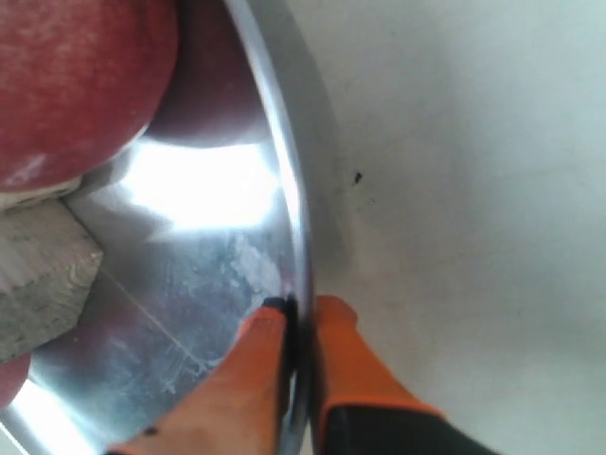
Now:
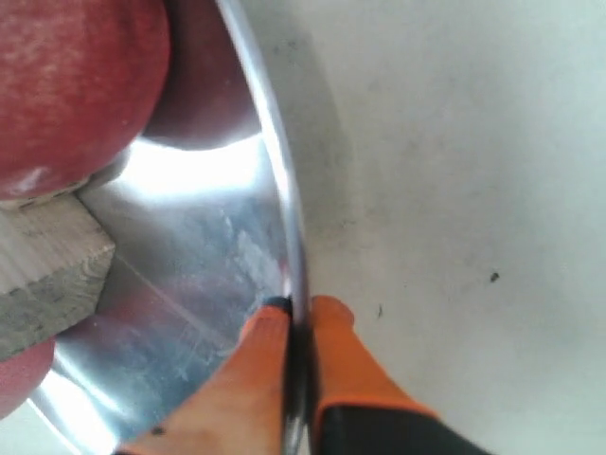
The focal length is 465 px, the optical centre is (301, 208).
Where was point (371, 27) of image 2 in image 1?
out of view
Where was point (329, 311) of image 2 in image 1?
on the gripper
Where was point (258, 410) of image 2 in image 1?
on the gripper
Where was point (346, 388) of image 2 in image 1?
on the gripper
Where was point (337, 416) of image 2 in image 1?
on the gripper
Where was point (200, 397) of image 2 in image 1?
on the gripper
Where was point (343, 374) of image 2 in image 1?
on the gripper
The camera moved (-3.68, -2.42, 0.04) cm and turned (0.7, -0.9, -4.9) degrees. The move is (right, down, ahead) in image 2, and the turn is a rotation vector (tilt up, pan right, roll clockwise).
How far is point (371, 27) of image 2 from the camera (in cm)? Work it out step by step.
Same point in image 1: out of view, so can't triangulate
Estimated depth ≈ 14.4 cm
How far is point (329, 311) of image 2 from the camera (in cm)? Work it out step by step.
Same point in image 1: it moves with the camera, so can't triangulate
Estimated depth ≈ 10.7 cm
